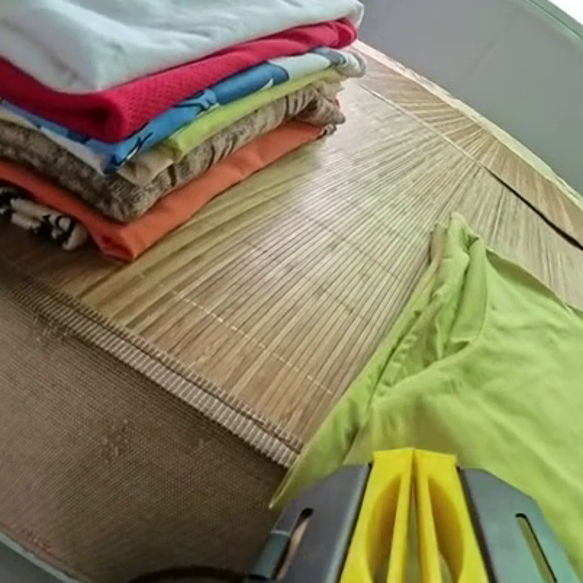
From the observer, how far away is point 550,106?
7.080 feet

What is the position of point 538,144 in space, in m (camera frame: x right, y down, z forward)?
(1.381, -1.022, 2.245)

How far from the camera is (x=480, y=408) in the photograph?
265 mm

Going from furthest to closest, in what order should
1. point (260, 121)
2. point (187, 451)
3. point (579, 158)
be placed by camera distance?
1. point (579, 158)
2. point (260, 121)
3. point (187, 451)

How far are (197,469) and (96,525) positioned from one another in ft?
0.328

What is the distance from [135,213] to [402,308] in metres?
0.231

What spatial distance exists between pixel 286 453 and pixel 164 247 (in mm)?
181

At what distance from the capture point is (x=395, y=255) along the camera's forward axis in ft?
1.428

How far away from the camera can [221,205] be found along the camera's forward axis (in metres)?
0.387

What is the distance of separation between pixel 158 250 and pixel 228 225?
72mm

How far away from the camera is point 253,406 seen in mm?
228

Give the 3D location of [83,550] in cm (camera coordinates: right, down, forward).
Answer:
(-17.1, 17.0, 25.5)

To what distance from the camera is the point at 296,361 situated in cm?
26.7

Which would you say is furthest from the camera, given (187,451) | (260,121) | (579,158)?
(579,158)

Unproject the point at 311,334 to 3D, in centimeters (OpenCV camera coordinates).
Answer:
(1.4, 2.9, 29.2)

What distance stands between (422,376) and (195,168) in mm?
231

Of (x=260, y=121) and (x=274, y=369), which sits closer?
(x=274, y=369)

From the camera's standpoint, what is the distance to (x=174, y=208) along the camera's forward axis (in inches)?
12.88

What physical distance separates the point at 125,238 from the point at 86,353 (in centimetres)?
8.3

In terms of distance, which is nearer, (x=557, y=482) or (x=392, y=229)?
(x=557, y=482)

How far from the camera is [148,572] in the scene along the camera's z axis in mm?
242

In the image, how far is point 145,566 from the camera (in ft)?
0.789

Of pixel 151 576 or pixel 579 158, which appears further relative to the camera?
pixel 579 158
